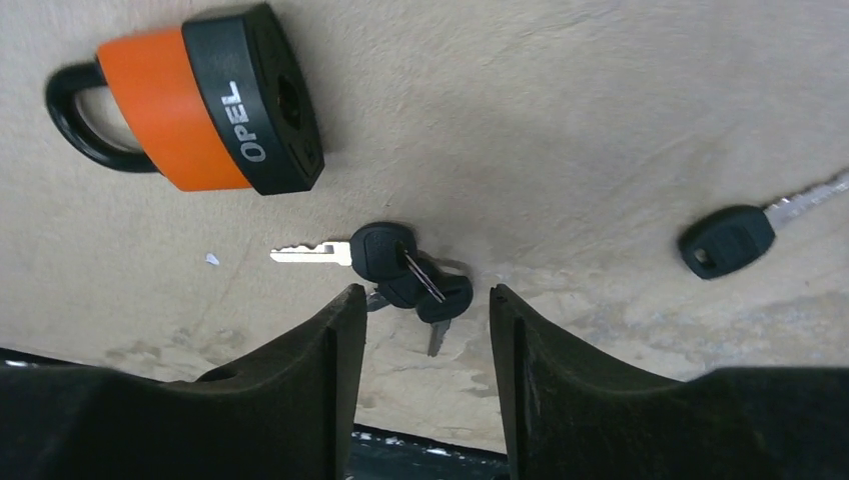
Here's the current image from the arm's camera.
Output the position of the key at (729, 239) relative to the camera: x, y, z in centimetres, axes x right, y down, z forward.
(10.0, -0.3, 14.5)
position of the padlock wrt camera, x right, y down, z forward, units centimetres?
(-5.3, -3.8, 9.8)
